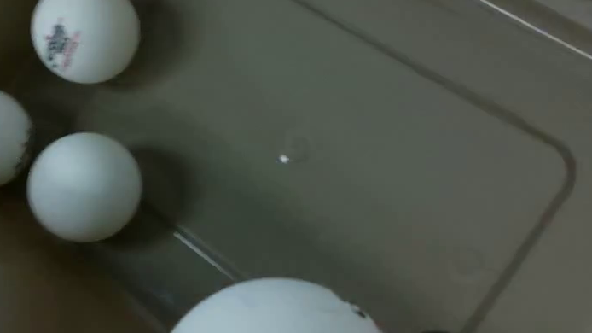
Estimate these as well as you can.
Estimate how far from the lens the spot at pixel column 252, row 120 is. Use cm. approx. 29.1 centimetres
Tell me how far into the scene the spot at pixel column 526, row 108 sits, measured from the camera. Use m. approx. 0.262 metres
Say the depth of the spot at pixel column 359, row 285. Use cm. approx. 26.5 centimetres
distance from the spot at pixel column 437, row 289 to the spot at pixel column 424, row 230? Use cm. approx. 2.0 centimetres
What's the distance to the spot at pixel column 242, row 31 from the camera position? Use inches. approx. 11.8 inches
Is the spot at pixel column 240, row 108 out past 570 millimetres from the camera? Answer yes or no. no
